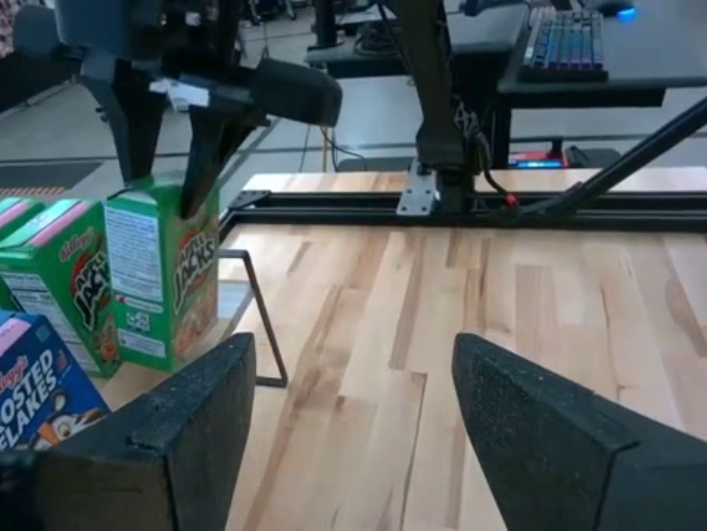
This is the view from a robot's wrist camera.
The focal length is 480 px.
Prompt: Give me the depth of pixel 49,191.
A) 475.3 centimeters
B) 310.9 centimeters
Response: B) 310.9 centimeters

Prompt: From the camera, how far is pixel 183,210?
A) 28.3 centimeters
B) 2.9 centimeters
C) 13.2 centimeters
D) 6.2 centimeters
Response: A) 28.3 centimeters

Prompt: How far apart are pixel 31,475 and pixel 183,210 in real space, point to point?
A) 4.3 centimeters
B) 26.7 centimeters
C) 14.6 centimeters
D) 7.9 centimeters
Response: B) 26.7 centimeters

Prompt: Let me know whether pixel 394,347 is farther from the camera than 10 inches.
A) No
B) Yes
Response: B) Yes

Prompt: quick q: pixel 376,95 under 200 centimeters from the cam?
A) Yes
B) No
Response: B) No

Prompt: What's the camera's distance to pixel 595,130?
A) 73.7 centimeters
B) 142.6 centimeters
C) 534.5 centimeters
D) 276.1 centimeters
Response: D) 276.1 centimeters

